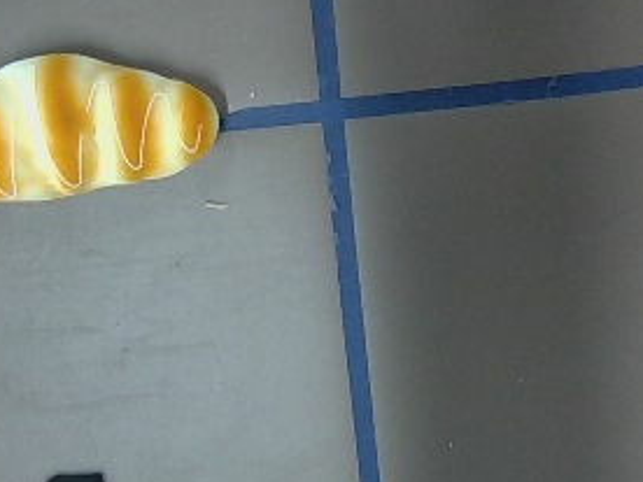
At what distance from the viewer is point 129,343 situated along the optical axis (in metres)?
0.52

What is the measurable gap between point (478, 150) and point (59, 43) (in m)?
0.19

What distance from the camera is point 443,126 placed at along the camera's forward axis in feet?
1.62

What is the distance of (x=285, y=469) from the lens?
53.4cm

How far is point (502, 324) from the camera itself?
0.52m

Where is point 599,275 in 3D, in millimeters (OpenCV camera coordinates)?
(131, 16, 508)

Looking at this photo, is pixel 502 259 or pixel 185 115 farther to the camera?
pixel 502 259

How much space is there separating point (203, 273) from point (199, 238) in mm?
17

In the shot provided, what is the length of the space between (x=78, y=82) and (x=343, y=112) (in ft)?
0.38

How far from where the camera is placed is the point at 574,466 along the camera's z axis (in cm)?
53.1

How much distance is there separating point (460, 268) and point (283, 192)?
0.295 ft

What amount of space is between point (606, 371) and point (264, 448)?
0.17m

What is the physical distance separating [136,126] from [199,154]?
0.03 metres

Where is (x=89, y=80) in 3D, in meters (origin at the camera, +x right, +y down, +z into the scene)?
(-0.099, -0.069, 0.469)

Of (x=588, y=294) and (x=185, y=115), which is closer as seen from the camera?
(x=185, y=115)

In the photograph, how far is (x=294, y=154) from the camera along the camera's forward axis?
497 mm

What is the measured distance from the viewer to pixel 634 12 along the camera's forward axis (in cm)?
47.9

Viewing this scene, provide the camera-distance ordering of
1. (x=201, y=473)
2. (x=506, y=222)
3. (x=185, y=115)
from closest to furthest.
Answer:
(x=185, y=115) < (x=506, y=222) < (x=201, y=473)

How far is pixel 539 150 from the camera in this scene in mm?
495

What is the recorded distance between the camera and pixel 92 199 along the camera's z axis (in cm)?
50.3

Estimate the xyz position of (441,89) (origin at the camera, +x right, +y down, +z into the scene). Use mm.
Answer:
(54, -68, 489)

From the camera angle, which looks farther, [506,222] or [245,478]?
[245,478]

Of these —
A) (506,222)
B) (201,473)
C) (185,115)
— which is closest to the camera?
(185,115)
